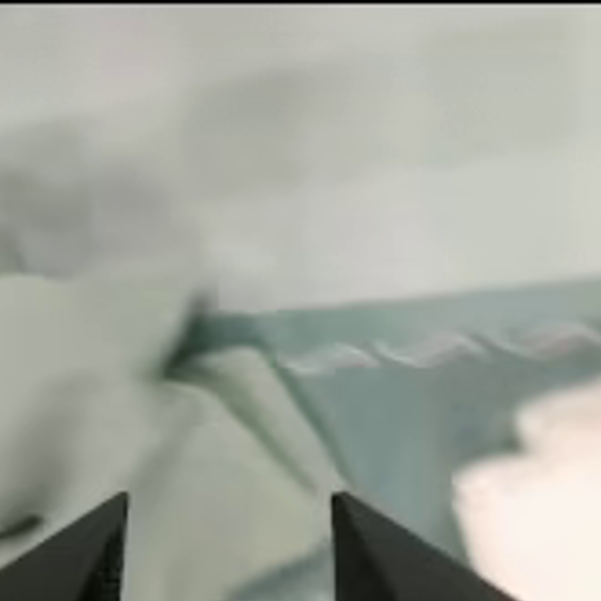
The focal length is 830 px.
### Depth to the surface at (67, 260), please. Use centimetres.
about 31.6cm

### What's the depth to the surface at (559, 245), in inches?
about 10.5in

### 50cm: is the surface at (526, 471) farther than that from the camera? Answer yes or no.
no

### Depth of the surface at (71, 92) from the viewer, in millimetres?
about 303mm

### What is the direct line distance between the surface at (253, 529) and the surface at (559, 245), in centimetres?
about 15.0cm

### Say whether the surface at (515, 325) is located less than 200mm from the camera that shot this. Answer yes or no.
no

